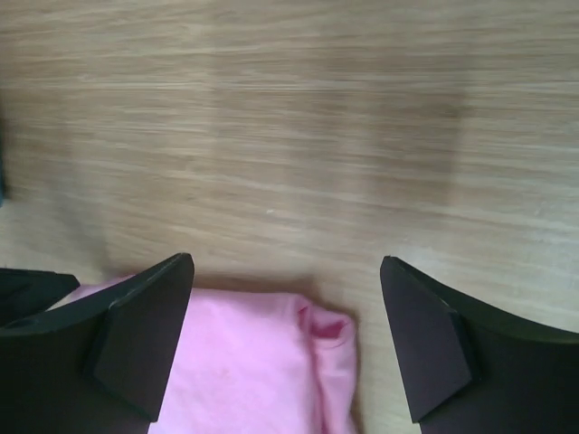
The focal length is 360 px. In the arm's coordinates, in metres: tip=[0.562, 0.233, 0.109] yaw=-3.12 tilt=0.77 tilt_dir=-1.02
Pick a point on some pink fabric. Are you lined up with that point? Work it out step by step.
Pink fabric: pixel (264, 365)
Going straight down, the gripper lands at: (339, 222)
Gap right in the picture ~ -0.039 m
Gap up in the picture ~ -0.096 m
Picture right, in the arm's axes = (cos(yaw), sin(yaw)) = (cos(-3.12), sin(-3.12)) = (-1.000, -0.022)
Picture up, in the arm's axes = (-sin(yaw), cos(yaw)) = (0.022, -1.000)
Move = gap right * picture right + gap up * picture up = -0.039 * (-1.000, -0.022) + (-0.096) * (0.022, -1.000) = (0.037, 0.097) m
New position = tip + move = (0.562, 0.233) + (0.037, 0.097) = (0.599, 0.330) m
Distance to move = sqrt(0.037**2 + 0.097**2) = 0.104 m
Lined up (within 0.02 m)? 0.104 >= 0.02, so no
